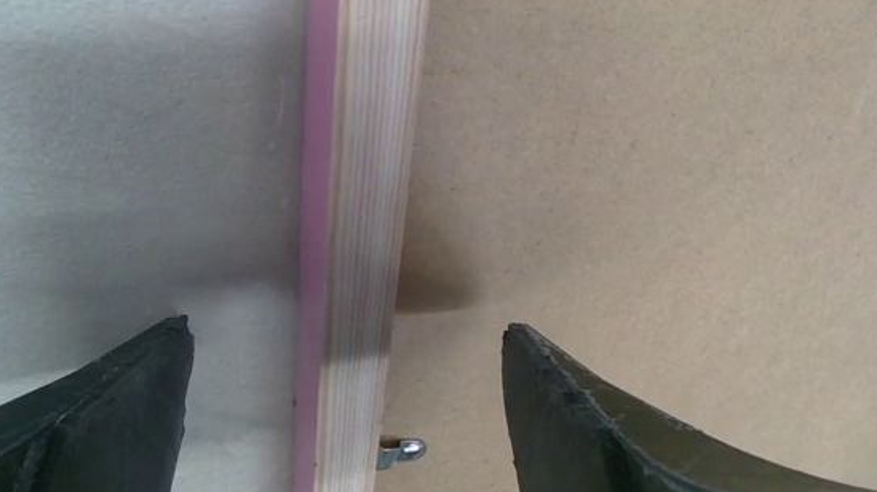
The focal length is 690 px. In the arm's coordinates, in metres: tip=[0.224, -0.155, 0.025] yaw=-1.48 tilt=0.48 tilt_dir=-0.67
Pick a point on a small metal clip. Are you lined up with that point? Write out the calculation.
Small metal clip: at (400, 449)
Going straight down, the gripper lands at: (331, 322)
Offset right in the picture: about 0.021 m
Offset up in the picture: about -0.054 m
Picture right, in the arm's axes = (cos(yaw), sin(yaw)) = (cos(-1.48), sin(-1.48)) = (0.091, -0.996)
Picture up, in the arm's axes = (-sin(yaw), cos(yaw)) = (0.996, 0.091)
Move = offset right * picture right + offset up * picture up = 0.021 * (0.091, -0.996) + (-0.054) * (0.996, 0.091) = (-0.052, -0.026) m
New position = tip + move = (0.224, -0.155) + (-0.052, -0.026) = (0.172, -0.181) m
Distance to move = sqrt((-0.052)^2 + (-0.026)^2) = 0.058 m
Lined up (within 0.02 m)? 0.058 >= 0.02, so no
